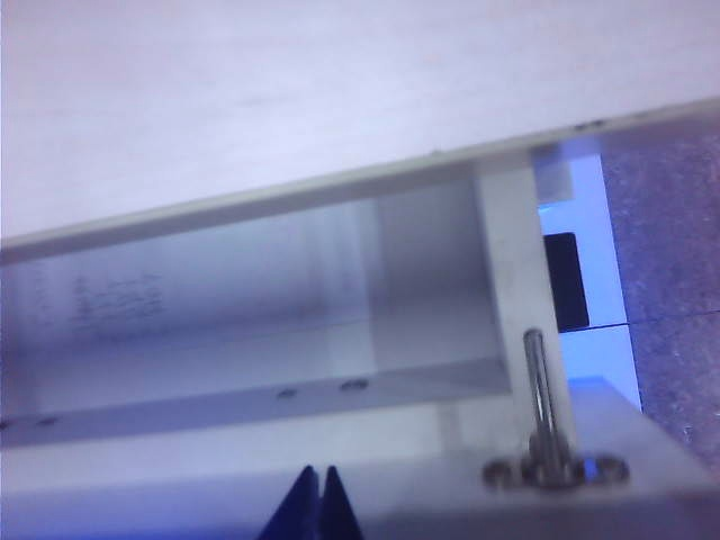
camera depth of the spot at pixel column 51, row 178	0.099 metres.
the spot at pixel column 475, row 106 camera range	0.085 metres.
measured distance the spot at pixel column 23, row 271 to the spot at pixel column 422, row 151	0.273 metres.
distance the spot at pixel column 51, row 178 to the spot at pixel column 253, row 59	0.046 metres.
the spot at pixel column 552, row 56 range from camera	0.082 metres.
